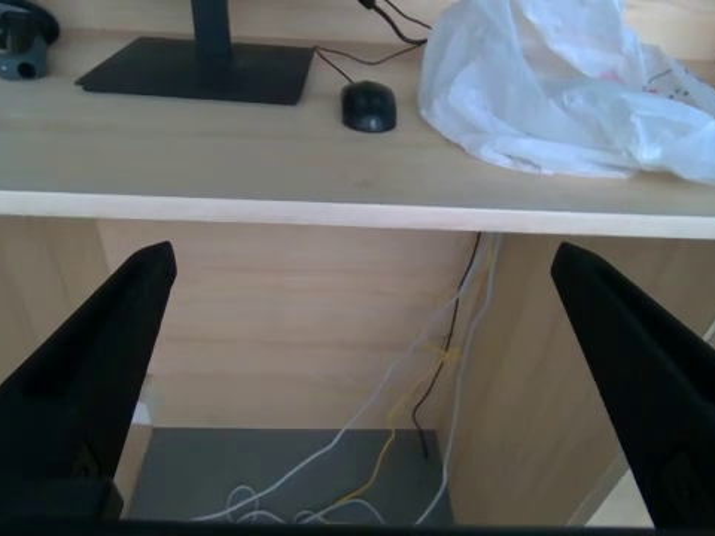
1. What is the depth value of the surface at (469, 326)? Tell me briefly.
The depth is 0.973m.
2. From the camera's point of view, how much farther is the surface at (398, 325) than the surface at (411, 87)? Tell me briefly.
Roughly 0.438m farther from the camera.
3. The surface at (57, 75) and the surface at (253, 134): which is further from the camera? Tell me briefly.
The surface at (57, 75) is more distant.
